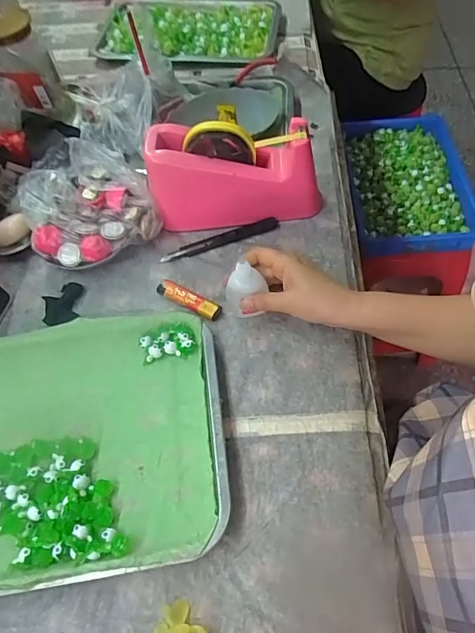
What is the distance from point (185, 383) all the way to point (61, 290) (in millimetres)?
198

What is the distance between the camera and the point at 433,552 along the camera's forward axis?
0.870ft

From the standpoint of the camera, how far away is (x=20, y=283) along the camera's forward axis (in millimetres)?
548

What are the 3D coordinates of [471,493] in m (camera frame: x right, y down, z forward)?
(0.141, 0.106, 0.246)

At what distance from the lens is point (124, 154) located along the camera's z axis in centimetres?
63.5

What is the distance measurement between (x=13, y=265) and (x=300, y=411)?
0.391 m

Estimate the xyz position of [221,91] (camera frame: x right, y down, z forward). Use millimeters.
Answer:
(-21, -327, 665)

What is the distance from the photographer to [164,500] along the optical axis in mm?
395

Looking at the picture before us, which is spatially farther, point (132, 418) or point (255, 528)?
point (132, 418)

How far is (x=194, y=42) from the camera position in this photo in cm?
74.8

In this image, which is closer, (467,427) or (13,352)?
(467,427)

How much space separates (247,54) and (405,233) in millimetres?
418

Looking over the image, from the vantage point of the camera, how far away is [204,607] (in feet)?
1.139

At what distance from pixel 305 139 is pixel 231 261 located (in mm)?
158

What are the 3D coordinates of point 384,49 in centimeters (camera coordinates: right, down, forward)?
(31.4, -55.9, 93.6)

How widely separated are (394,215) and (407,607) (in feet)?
2.295

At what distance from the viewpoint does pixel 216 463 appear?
0.389 m

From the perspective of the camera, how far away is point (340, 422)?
41.4 cm

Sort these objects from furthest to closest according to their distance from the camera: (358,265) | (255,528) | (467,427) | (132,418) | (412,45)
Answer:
1. (412,45)
2. (358,265)
3. (132,418)
4. (255,528)
5. (467,427)

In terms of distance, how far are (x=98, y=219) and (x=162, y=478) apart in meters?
0.305

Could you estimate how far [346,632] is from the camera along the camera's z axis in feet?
1.072

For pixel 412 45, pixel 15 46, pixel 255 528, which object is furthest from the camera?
pixel 412 45

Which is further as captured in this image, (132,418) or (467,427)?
(132,418)
